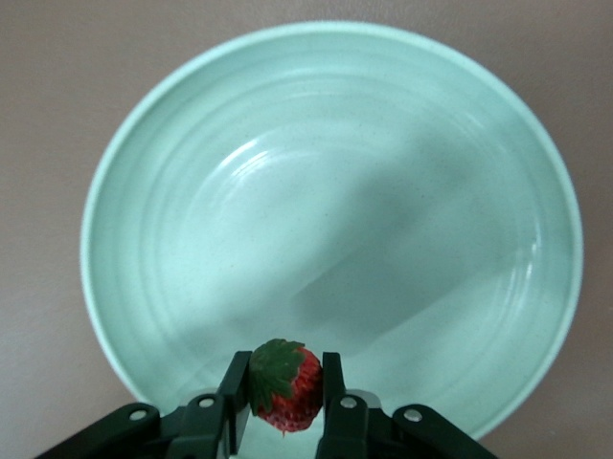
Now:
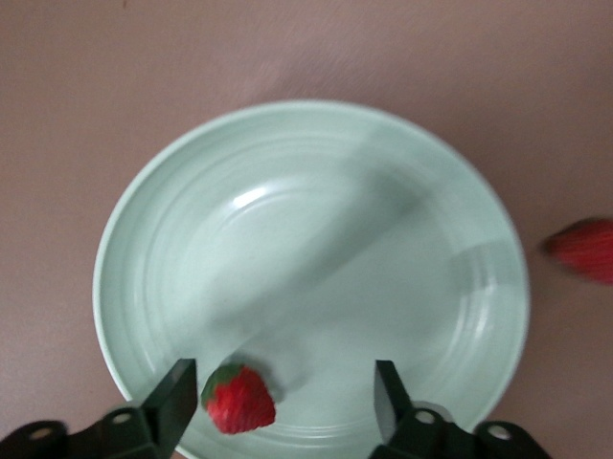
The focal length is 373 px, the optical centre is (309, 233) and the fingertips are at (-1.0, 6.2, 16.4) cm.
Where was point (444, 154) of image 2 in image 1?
[507, 103]
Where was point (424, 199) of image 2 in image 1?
[481, 164]
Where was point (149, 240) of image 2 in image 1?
[147, 194]
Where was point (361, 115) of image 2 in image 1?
[404, 42]
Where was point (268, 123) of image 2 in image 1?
[293, 52]
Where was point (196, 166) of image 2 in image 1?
[204, 105]
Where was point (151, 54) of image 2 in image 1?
out of view
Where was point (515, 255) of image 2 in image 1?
[577, 241]
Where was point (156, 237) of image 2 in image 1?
[155, 191]
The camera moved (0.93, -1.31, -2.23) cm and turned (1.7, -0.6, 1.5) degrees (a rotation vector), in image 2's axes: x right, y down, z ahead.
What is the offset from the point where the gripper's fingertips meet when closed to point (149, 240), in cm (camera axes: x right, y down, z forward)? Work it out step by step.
In image 1: (147, 194)
Lens distortion: small
Corrected for the turn = (147, 194) rotated by (-1.7, 0.6, -1.5) degrees = (151, 209)
Disparity in y = 209 - 240 = -31 px
Pixels from centre = 209 - 233 = -24 px
Depth = (focal length * move down - pixels from centre * move ahead) / disparity = (373 * (-1.31) - (-24) * (-2.23)) / (-31) = (-488.63 - 53.52) / (-31) = -542.15 / (-31) = 17.5 cm
Right of the camera = (x - centre x) * depth / focal length = (149 - 309) * 17.5 / 373 = -7.5 cm
Down from the camera = (y - centre y) * depth / focal length = (240 - 233) * 17.5 / 373 = 0.3 cm
Offset = (right, down, depth) - fingertips = (-7.5, 0.3, 17.5) - (-1.0, 6.2, 16.4) = (-6.5, -5.9, 1.1) cm
Between the fingers? no
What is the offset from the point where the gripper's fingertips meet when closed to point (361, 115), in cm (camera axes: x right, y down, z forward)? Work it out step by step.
In image 1: (404, 42)
Lens distortion: small
Corrected for the turn = (404, 42) rotated by (-1.7, 0.6, -1.5) degrees = (402, 53)
Disparity in y = 53 - 115 = -62 px
Pixels from centre = 53 - 233 = -180 px
Depth = (focal length * move down - pixels from centre * move ahead) / disparity = (373 * (-1.31) - (-180) * (-2.23)) / (-62) = (-488.63 - 401.4) / (-62) = -890.03 / (-62) = 14.4 cm
Right of the camera = (x - centre x) * depth / focal length = (361 - 309) * 14.4 / 373 = 2.0 cm
Down from the camera = (y - centre y) * depth / focal length = (115 - 233) * 14.4 / 373 = -4.6 cm
Offset = (right, down, depth) - fingertips = (2.0, -4.6, 14.4) - (-1.0, 6.2, 16.4) = (3.0, -10.8, -2.0) cm
Between the fingers? no
